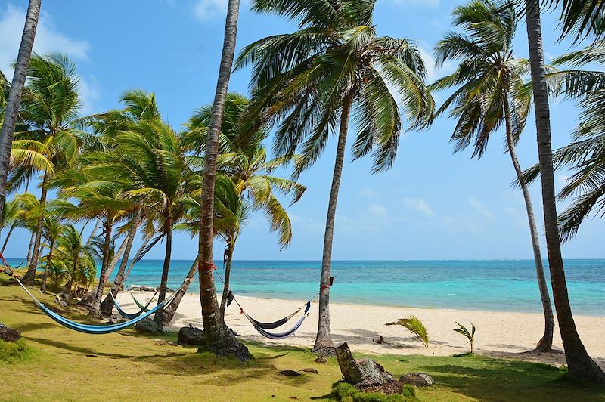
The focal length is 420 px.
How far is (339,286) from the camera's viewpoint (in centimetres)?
3984

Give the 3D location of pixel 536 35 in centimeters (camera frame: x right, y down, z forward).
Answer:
(348, -246, 619)

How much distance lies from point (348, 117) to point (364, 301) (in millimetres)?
17713

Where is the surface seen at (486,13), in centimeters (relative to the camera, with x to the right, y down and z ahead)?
(405, -414, 916)

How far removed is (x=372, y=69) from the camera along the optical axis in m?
8.05

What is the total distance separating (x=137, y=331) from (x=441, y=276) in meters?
51.7

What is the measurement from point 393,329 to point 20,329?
31.7ft

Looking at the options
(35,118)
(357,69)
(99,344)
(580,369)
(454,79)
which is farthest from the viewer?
(35,118)

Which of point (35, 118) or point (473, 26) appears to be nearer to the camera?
point (473, 26)

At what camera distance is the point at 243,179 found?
1079 cm

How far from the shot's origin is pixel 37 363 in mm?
4613

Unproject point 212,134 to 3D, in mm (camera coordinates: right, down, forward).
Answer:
(-1303, -962, 6055)

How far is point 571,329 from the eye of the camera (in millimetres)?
5547

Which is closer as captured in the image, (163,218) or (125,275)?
(163,218)

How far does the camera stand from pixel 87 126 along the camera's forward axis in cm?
1466

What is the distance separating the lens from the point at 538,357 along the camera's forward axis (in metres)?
8.30

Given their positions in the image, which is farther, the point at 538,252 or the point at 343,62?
the point at 538,252

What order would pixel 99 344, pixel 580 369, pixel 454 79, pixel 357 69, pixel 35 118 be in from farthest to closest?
pixel 35 118 → pixel 454 79 → pixel 357 69 → pixel 99 344 → pixel 580 369

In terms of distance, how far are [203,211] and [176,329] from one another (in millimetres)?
5964

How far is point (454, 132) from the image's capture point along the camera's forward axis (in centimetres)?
1082

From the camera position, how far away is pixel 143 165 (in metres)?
8.46

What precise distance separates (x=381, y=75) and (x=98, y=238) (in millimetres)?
10401

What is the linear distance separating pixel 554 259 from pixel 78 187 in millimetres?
8566
